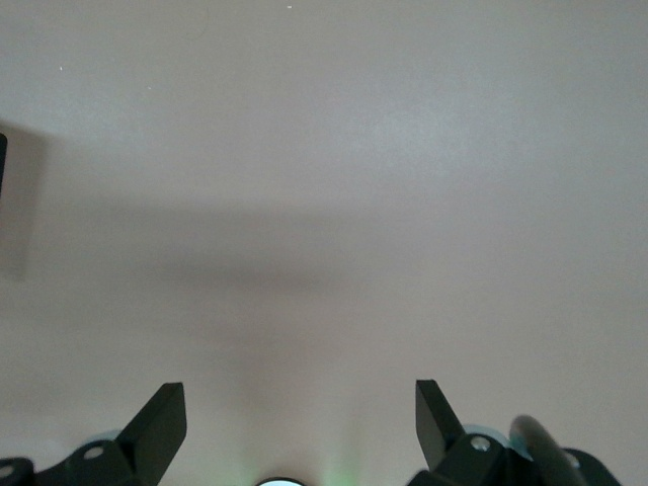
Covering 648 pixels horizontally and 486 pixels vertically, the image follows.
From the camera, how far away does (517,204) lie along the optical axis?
1.930ft

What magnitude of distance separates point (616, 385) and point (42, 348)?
38.60 inches

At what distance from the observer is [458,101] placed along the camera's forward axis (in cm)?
56.5

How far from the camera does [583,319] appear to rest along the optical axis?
2.022 ft

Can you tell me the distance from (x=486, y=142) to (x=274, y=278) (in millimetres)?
385

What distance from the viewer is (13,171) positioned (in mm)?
628

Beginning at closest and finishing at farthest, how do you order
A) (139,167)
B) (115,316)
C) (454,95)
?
(454,95) → (139,167) → (115,316)

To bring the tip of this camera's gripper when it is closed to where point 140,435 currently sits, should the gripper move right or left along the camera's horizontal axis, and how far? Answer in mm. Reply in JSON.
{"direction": "left", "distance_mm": 44}

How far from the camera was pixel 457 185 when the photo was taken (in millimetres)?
589

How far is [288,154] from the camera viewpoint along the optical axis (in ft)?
1.953

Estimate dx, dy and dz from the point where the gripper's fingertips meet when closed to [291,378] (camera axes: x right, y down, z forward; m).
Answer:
(-0.050, 0.168, 0.504)

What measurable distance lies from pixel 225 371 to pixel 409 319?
326 millimetres

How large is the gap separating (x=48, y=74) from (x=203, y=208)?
308 mm

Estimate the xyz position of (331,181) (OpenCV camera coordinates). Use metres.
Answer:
(0.008, -0.096, 0.599)

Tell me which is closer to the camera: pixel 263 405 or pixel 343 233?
pixel 343 233

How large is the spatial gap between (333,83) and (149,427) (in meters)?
0.542

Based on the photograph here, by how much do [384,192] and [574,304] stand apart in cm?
34.9

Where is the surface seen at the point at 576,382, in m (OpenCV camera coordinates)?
(0.411, 0.226, 0.638)

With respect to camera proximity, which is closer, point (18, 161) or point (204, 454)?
point (18, 161)

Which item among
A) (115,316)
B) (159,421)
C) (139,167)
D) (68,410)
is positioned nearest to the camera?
(159,421)

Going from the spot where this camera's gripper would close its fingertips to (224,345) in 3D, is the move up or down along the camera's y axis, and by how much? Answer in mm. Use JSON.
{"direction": "down", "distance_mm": 112}

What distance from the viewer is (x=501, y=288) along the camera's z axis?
615 millimetres

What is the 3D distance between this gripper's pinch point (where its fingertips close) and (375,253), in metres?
0.464

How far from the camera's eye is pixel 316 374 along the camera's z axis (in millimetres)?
664

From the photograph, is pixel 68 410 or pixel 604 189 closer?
pixel 604 189

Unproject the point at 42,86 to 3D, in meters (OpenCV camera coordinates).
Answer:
(-0.438, -0.244, 0.598)

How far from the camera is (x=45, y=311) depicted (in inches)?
26.51
